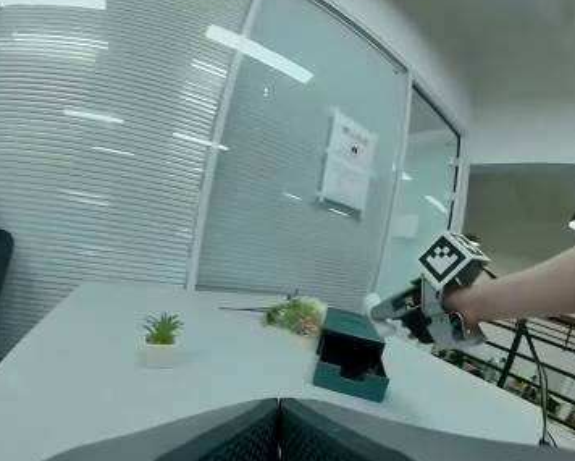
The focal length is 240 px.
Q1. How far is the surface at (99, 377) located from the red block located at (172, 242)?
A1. The camera can't see the red block from here.

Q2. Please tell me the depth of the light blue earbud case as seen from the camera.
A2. There isn't a light blue earbud case in this view.

Q3. depth of the surface at (100, 170)
A3. Somewhere near 0.756 m.

Q4. Give the pixel coordinates of the box.
A4. (349, 355)

